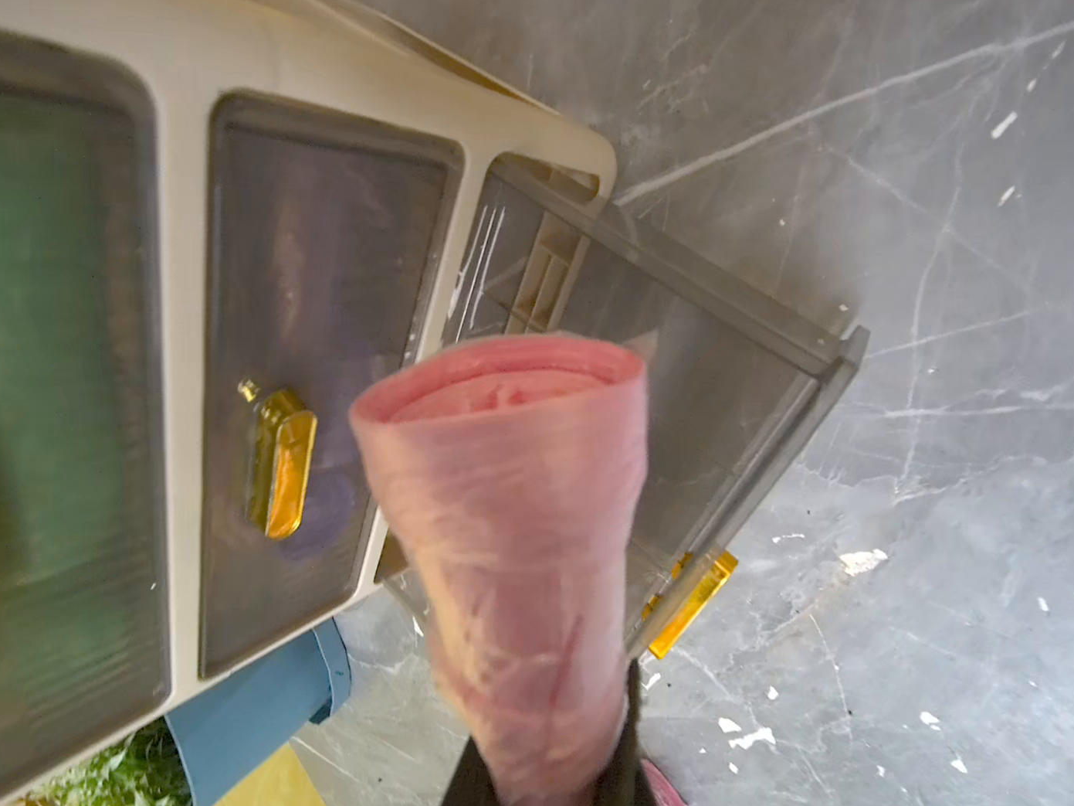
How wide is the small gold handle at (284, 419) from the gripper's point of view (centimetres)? 1.7 cm
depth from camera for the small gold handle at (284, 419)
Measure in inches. 6.0 in
